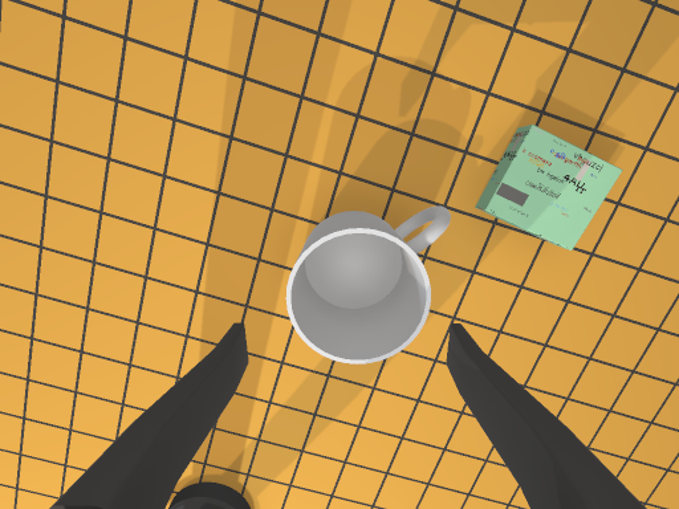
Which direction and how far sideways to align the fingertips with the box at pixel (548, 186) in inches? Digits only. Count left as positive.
-6.1

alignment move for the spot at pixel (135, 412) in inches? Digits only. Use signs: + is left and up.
(8.2, -6.9)

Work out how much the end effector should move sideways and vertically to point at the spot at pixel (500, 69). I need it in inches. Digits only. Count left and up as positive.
(-4.6, 5.3)

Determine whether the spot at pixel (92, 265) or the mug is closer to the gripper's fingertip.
mug

